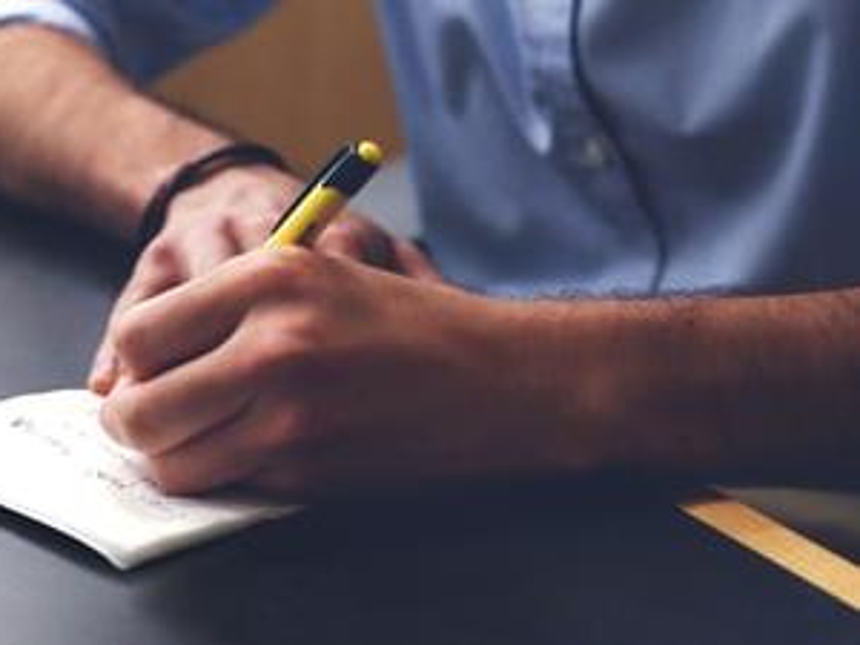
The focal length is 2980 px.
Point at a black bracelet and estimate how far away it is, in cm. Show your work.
Location: (196, 179)
Edges: (139, 225), (259, 144)
Size in pixels = √((259 − 139)² + (225 − 144)²) = 145 px
True size ≈ 6.1 cm
Depth = focal length × true size ÷ size in pixels = 2980 × 6.1 ÷ 145 = 125.4 cm
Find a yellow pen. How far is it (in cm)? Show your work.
Location: (325, 196)
Edges: (273, 247), (374, 144)
Size in pixels = √((374 − 273)² + (247 − 144)²) = 144 px
True size ≈ 5.0 cm
Depth = focal length × true size ÷ size in pixels = 2980 × 5.0 ÷ 144 = 103.5 cm
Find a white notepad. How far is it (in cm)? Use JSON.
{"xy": [64, 474], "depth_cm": 97.8}
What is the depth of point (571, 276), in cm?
138.7
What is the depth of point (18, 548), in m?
0.950
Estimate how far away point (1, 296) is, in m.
1.171
